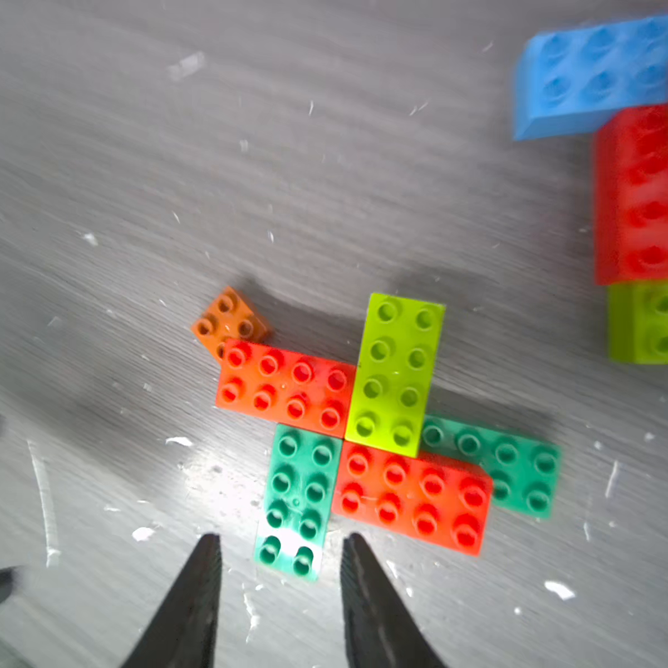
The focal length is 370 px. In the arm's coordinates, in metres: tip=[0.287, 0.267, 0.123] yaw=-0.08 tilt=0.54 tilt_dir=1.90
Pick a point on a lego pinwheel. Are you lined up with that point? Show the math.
Lego pinwheel: pixel (374, 438)
Going straight down, the gripper lands at: (329, 463)
Error right in the picture ≈ 0.020 m
Error up in the picture ≈ 0.013 m
Picture right, in the arm's axes = (cos(yaw), sin(yaw)) = (cos(-0.08), sin(-0.08)) = (0.997, -0.080)
Picture up, in the arm's axes = (-sin(yaw), cos(yaw)) = (0.080, 0.997)
Move = error right × picture right + error up × picture up = 0.020 × (0.997, -0.080) + 0.013 × (0.080, 0.997) = (0.021, 0.011) m
New position = tip + move = (0.287, 0.267) + (0.021, 0.011) = (0.308, 0.278) m
Distance to move = √(0.021² + 0.011²) = 0.024 m
Lined up (within 0.02 m)? 0.024 ≥ 0.02, so no
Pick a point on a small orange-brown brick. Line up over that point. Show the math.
Small orange-brown brick: pixel (227, 321)
Going straight down, the gripper lands at: (329, 463)
Error right in the picture ≈ -0.058 m
Error up in the picture ≈ 0.062 m
Picture right, in the arm's axes = (cos(yaw), sin(yaw)) = (cos(-0.08), sin(-0.08)) = (0.997, -0.080)
Picture up, in the arm's axes = (-sin(yaw), cos(yaw)) = (0.080, 0.997)
Move = error right × picture right + error up × picture up = -0.058 × (0.997, -0.080) + 0.062 × (0.080, 0.997) = (-0.053, 0.066) m
New position = tip + move = (0.287, 0.267) + (-0.053, 0.066) = (0.234, 0.333) m
Distance to move = √((-0.053)² + 0.066²) = 0.085 m
Lined up before the move (within 0.02 m)? 0.085 ≥ 0.02, so no
